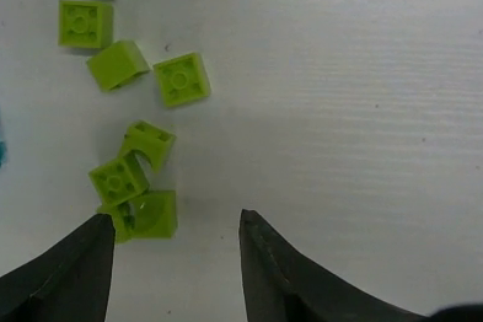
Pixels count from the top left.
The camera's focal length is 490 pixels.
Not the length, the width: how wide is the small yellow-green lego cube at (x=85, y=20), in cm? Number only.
1.9
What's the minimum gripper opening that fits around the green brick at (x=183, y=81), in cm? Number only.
1.7
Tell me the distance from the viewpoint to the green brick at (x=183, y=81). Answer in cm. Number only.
17.4
